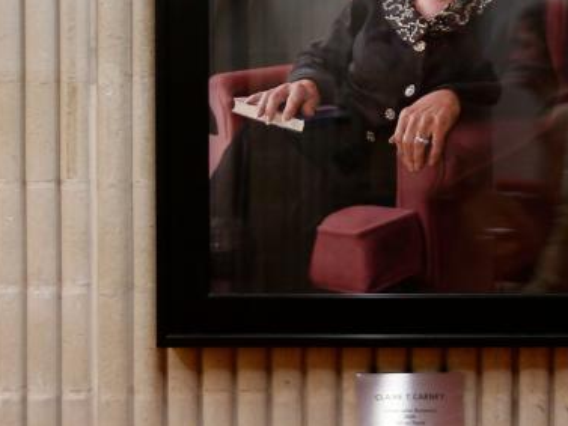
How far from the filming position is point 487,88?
2171 millimetres

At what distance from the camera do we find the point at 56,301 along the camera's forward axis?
2410 millimetres

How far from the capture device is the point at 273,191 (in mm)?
2260

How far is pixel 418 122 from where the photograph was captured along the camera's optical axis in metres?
2.20

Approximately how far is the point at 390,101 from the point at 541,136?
0.32m

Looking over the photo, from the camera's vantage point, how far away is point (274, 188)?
7.41 feet

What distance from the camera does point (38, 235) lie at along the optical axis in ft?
7.87

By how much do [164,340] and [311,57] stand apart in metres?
0.67

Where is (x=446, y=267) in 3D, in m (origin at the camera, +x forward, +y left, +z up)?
(2.22, -0.34, -0.11)

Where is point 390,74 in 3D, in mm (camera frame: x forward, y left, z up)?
(2195, -222, 289)

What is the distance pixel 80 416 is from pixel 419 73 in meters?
1.05

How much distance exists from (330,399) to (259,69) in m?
0.73

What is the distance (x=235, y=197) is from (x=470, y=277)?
522mm

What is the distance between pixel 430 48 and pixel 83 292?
0.92 meters

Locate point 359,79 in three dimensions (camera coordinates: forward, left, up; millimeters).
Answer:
(2206, -157, 280)

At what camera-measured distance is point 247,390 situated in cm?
237

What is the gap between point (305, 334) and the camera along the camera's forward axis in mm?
2276

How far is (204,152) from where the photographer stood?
226 cm
